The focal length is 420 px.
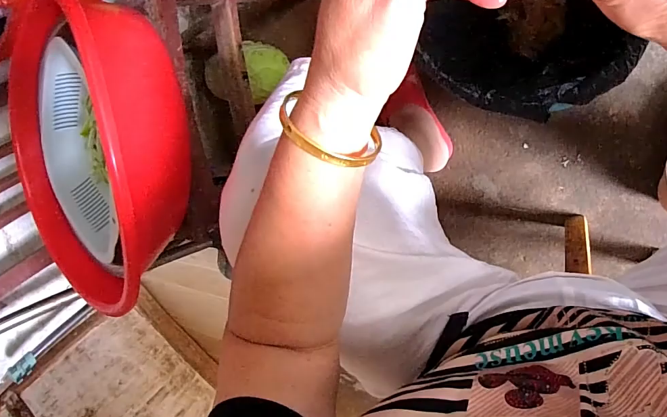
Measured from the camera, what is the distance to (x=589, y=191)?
0.619 m

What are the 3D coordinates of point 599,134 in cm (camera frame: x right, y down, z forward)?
(42.5, -12.7, 57.1)

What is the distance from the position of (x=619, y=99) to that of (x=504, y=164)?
0.238 metres

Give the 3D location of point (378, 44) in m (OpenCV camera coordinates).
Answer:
(0.016, -0.073, 0.177)

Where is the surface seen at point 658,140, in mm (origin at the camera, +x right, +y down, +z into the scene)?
(516, -120, 518)

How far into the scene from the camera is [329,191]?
0.787 feet

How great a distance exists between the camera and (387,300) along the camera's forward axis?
1.210 ft

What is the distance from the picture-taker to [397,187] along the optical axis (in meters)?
0.408

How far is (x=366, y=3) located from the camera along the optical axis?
165 mm

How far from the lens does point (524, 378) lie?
0.210 meters

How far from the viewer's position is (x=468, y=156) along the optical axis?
723 mm

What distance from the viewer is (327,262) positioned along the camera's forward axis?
0.270 metres

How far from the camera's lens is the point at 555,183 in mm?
650
